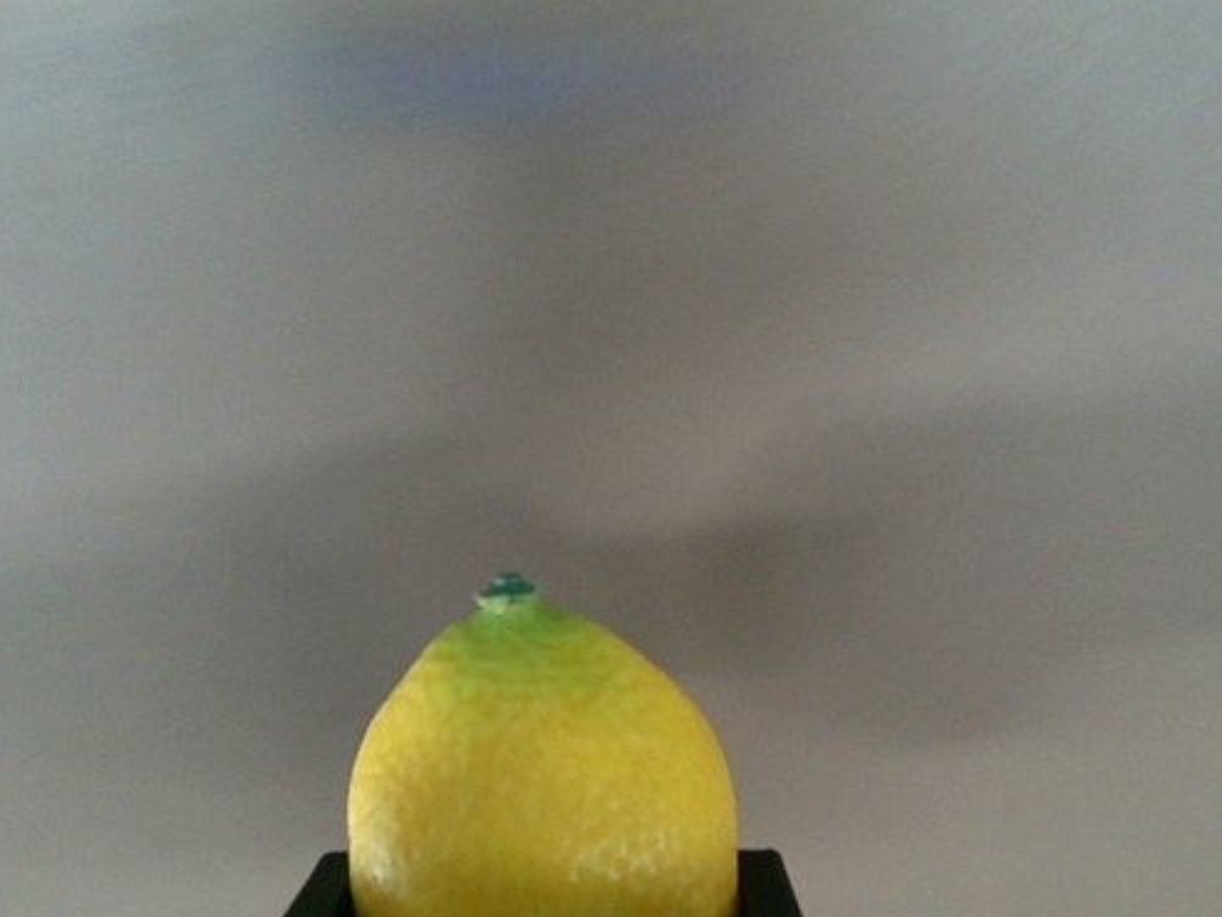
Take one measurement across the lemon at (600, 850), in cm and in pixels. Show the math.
Real span: about 5.8 cm
Endpoints: (351, 854), (735, 848)
Apparent span = sqrt((735 - 351)^2 + (854 - 848)^2) = 384 px
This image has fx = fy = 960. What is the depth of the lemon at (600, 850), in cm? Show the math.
Distance from the camera = focal length * real span / apparent span = 960 * 5.8 / 384 = 14.5 cm
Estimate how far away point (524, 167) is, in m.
0.176
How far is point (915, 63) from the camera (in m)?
0.156
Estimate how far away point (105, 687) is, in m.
0.279
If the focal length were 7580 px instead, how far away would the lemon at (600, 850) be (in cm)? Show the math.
Distance from the camera = focal length * real span / apparent span = 7580 * 5.8 / 384 = 114.5 cm
